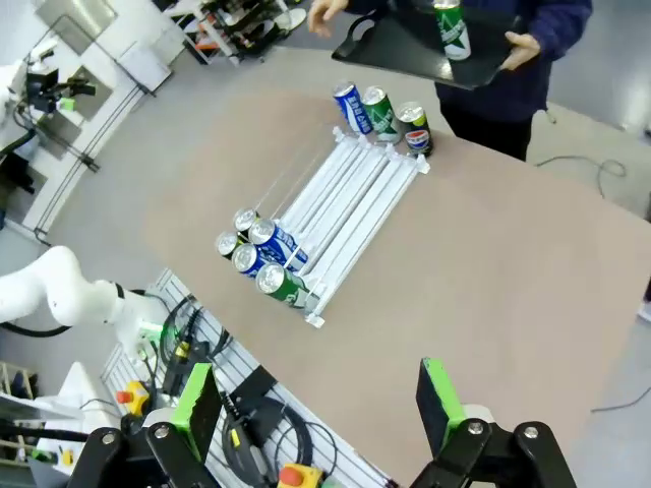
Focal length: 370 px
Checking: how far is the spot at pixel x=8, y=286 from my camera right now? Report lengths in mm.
643 millimetres

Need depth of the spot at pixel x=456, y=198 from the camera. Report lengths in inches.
25.6 inches

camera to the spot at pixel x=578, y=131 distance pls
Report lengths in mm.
1481 millimetres

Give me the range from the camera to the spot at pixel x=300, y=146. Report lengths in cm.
87.4 centimetres

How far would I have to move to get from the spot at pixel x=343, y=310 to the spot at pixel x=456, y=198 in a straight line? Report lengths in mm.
292 millimetres

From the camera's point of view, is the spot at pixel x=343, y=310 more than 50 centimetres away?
yes

